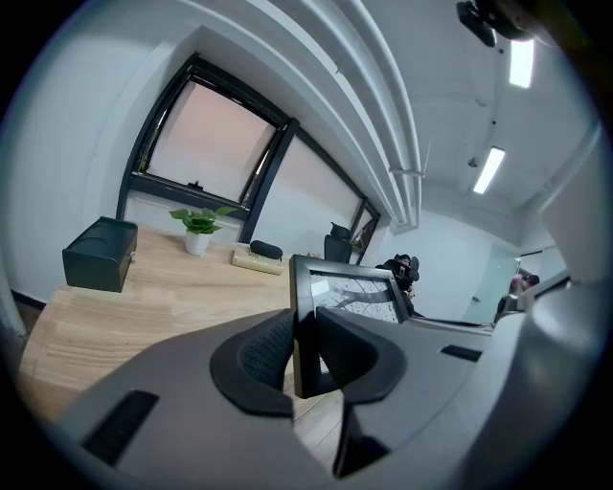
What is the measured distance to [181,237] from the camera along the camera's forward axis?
539mm

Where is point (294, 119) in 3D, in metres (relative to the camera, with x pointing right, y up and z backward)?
(-0.093, 0.997, -0.954)

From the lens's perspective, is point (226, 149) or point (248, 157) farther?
point (248, 157)

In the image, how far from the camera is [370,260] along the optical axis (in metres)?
3.018

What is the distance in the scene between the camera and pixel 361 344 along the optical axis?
0.202 feet

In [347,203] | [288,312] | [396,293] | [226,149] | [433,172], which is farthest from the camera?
[433,172]

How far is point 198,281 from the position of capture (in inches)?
14.05

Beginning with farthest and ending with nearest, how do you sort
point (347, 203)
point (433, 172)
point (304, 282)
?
point (433, 172) > point (347, 203) > point (304, 282)

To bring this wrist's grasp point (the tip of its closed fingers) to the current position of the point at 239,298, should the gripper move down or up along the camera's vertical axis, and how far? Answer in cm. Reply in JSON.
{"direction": "down", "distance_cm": 10.8}

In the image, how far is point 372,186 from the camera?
5.873ft

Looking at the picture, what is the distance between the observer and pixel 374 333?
0.065 meters

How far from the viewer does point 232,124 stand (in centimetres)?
81.6

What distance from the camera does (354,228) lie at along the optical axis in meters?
2.378

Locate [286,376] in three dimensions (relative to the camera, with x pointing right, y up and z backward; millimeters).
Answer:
(-36, -254, -214)

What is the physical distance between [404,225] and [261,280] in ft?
13.296

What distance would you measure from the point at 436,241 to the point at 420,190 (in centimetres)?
211.1

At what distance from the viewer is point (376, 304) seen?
0.450ft

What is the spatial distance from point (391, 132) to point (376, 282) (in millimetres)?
1431

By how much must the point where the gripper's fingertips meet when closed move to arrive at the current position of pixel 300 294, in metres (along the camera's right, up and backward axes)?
(-0.013, 0.011, -0.005)

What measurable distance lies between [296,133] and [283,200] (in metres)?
0.624

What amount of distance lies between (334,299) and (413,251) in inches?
160.37

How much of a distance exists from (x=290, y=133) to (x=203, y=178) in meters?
0.755

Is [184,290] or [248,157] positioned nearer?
[184,290]

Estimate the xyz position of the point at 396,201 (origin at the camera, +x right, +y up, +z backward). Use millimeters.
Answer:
(1655, 757, -2357)

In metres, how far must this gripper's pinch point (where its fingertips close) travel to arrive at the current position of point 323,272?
0.034

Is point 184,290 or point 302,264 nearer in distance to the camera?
point 302,264

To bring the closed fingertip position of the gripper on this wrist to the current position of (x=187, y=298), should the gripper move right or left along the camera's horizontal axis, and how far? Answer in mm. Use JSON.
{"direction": "left", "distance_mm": 298}
